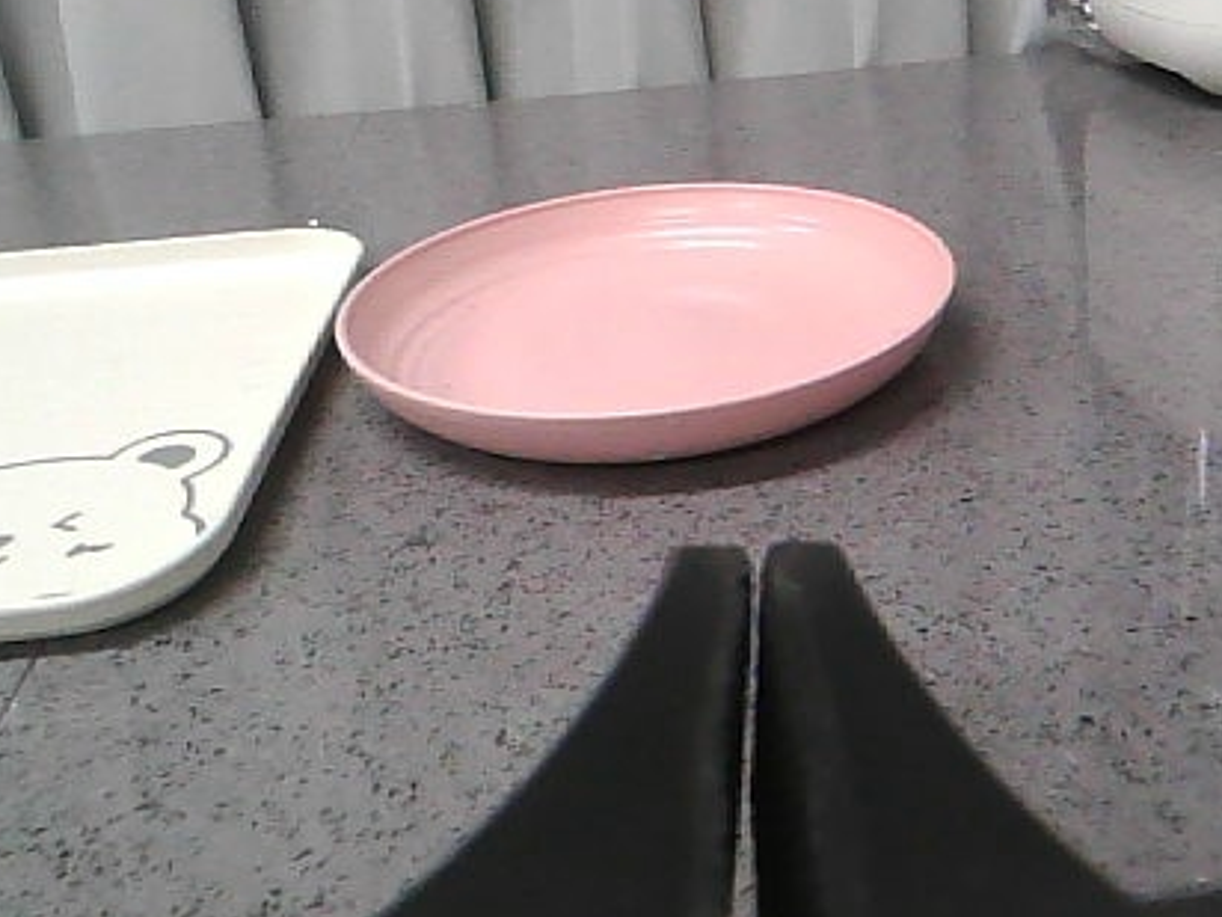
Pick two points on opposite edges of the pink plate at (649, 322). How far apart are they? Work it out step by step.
True size ≈ 18.8 cm
Edges: (345, 356), (949, 289)
Size in the image = √((949 - 345)² + (356 - 289)²) = 608 px
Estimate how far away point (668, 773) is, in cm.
8.2
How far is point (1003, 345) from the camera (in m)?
0.48
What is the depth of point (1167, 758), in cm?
29.3
